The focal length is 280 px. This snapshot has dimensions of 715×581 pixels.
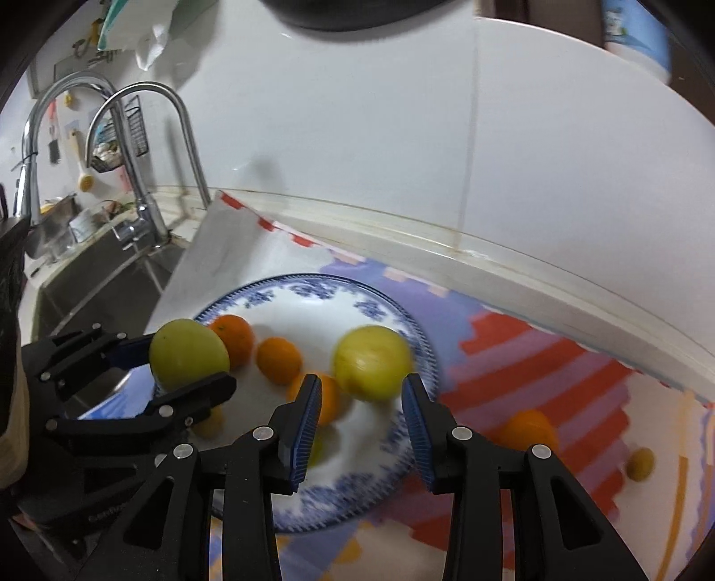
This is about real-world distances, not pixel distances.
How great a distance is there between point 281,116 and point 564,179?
0.27m

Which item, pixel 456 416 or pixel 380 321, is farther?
pixel 380 321

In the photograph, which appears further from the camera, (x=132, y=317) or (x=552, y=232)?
(x=132, y=317)

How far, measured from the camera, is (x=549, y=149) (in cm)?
13.3

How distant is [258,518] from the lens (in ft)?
0.14

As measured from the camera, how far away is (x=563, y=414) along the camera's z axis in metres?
0.16

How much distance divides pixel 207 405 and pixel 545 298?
248mm

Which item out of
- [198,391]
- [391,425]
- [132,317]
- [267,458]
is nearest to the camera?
[267,458]

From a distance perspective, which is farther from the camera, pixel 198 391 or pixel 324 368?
pixel 324 368

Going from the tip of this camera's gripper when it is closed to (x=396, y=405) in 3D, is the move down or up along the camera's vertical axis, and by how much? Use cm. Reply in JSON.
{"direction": "down", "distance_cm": 2.6}

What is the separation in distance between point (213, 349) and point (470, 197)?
20.9 centimetres

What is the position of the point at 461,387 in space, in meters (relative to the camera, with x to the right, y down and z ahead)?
(0.072, 0.057, 0.184)

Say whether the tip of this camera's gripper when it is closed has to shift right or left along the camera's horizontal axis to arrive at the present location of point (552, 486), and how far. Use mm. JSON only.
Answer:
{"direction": "right", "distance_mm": 48}

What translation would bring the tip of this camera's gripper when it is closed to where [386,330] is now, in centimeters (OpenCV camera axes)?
(1.4, -2.3, 3.8)

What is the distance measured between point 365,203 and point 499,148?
13.8 cm

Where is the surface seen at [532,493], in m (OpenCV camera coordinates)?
(0.041, 0.045, 0.046)

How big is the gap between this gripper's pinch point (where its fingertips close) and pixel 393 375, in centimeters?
3.1

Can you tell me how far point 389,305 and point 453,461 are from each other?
17.0cm

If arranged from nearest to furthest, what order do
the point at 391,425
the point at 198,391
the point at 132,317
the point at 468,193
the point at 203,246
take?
the point at 198,391, the point at 391,425, the point at 468,193, the point at 203,246, the point at 132,317

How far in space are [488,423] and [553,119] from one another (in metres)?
0.21

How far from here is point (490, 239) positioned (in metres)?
0.21

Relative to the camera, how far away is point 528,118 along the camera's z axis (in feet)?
0.42

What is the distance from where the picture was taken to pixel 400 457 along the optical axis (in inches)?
5.58

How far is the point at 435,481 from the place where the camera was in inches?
2.37

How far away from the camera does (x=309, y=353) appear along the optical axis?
20.8 centimetres

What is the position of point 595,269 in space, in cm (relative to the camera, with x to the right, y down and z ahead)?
(19.1, -3.1, 16.2)

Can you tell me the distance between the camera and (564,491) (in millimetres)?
43
